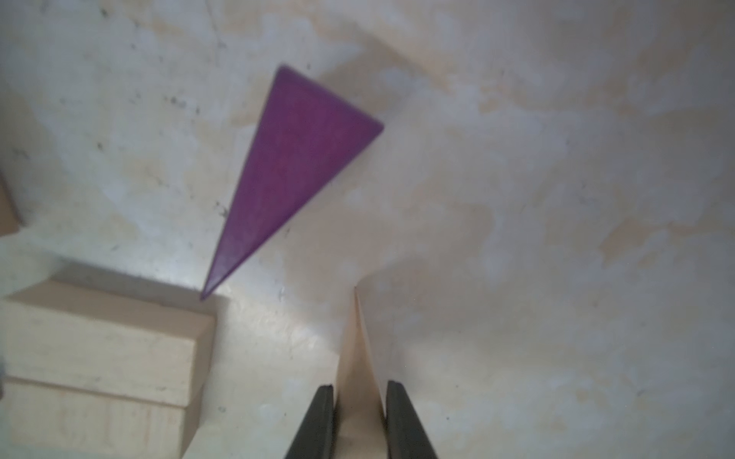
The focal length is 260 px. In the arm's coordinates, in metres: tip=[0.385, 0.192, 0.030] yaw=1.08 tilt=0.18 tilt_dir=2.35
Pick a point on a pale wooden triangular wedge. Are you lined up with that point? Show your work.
Pale wooden triangular wedge: pixel (361, 419)
Where the gripper would land: (364, 382)
Gap right in the picture ≈ -0.002 m
Gap up in the picture ≈ 0.001 m
Picture right, in the arm's axes = (cos(yaw), sin(yaw)) = (cos(1.08), sin(1.08)) = (0.471, 0.882)
Picture up, in the arm's axes = (-sin(yaw), cos(yaw)) = (-0.882, 0.471)
Move = gap right × picture right + gap up × picture up = -0.002 × (0.471, 0.882) + 0.001 × (-0.882, 0.471) = (-0.002, -0.001) m
Target = tip + move = (0.385, 0.192) + (-0.002, -0.001) = (0.383, 0.191) m
Distance to move = √((-0.002)² + (-0.001)²) = 0.002 m
Lined up (within 0.02 m)? 0.002 < 0.02, so yes
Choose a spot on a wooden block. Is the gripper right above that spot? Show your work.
Wooden block: pixel (88, 340)
Where the gripper would land: (364, 382)
Gap right in the picture ≈ -0.092 m
Gap up in the picture ≈ 0.020 m
Picture right, in the arm's axes = (cos(yaw), sin(yaw)) = (cos(1.08), sin(1.08)) = (0.471, 0.882)
Picture up, in the arm's axes = (-sin(yaw), cos(yaw)) = (-0.882, 0.471)
Move = gap right × picture right + gap up × picture up = -0.092 × (0.471, 0.882) + 0.020 × (-0.882, 0.471) = (-0.061, -0.072) m
Target = tip + move = (0.385, 0.192) + (-0.061, -0.072) = (0.324, 0.120) m
Distance to move = √((-0.061)² + (-0.072)²) = 0.094 m
Lined up (within 0.02 m)? 0.094 ≥ 0.02, so no
